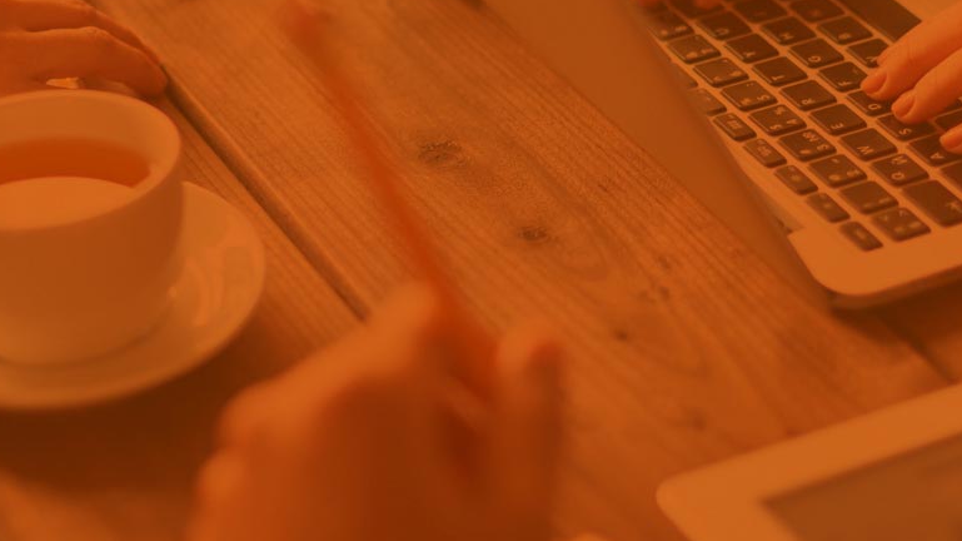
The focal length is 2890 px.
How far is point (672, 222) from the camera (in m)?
1.03
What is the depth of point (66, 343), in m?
0.94
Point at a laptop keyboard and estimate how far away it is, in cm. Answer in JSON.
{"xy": [826, 109], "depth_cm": 106.0}
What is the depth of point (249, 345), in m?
0.97
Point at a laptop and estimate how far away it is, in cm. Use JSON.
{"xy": [692, 64], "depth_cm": 109.6}
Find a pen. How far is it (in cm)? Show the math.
Pixel: (392, 194)
Opposite edges: (293, 4), (489, 387)
Size in pixels = √((489 − 293)² + (387 − 4)²) = 430 px
Physical size ≈ 12.1 cm
Depth = focal length × physical size / size in pixels = 2890 × 12.1 / 430 = 81.3 cm
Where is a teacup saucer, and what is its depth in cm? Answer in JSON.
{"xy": [88, 381], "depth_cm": 93.6}
